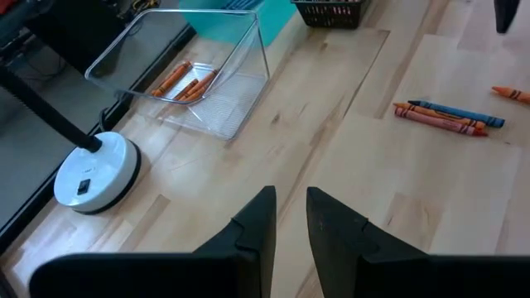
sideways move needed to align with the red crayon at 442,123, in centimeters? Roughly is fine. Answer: 18 centimeters to the right, more or less.
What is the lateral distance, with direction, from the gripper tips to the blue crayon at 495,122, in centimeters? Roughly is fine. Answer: Looks like 22 centimeters to the right.
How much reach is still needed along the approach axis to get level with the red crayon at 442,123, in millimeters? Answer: 186 millimeters forward.
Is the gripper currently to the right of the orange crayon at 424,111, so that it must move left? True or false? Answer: false
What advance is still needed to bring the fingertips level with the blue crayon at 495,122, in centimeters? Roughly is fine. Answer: Roughly 17 centimeters ahead of the tips.
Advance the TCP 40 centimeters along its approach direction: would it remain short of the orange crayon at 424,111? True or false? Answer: false
